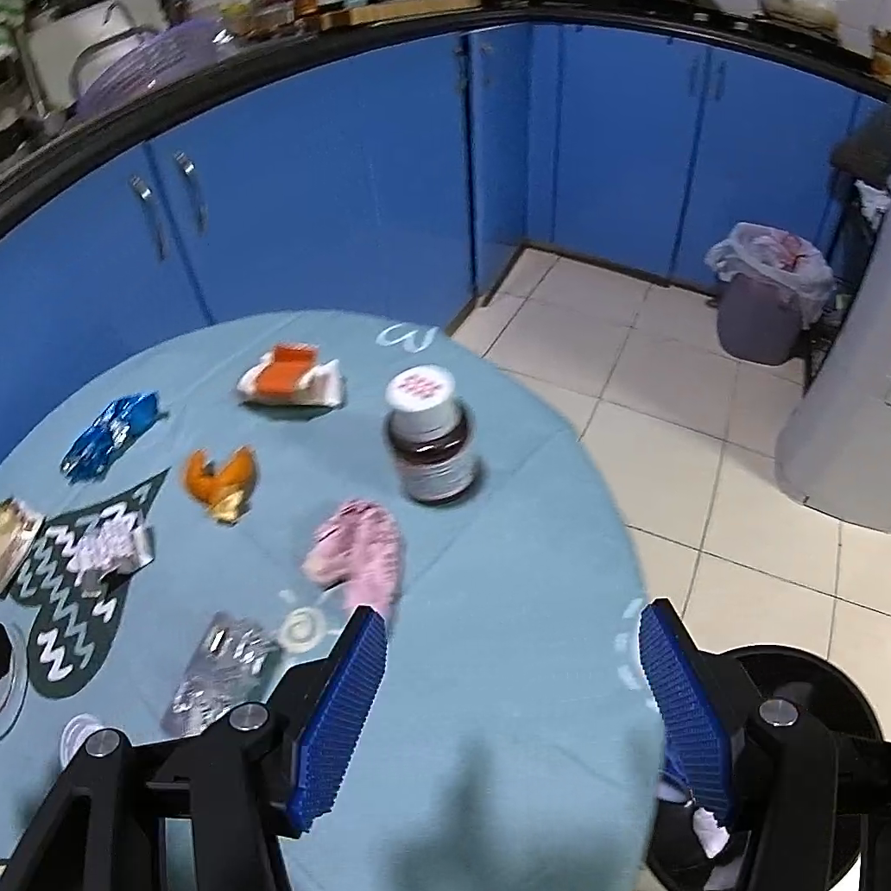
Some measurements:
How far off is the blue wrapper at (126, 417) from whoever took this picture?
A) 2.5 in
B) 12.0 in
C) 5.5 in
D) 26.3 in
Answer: B
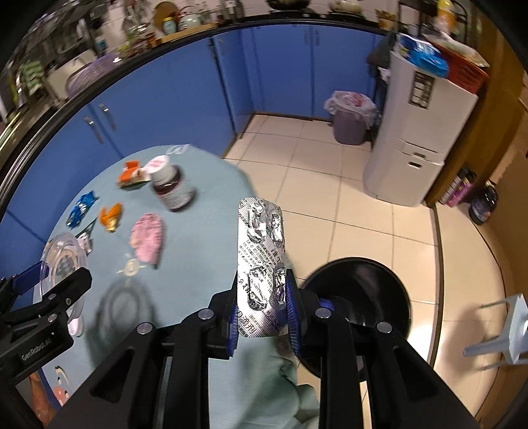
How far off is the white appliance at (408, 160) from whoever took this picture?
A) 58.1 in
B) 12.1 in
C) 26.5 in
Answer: C
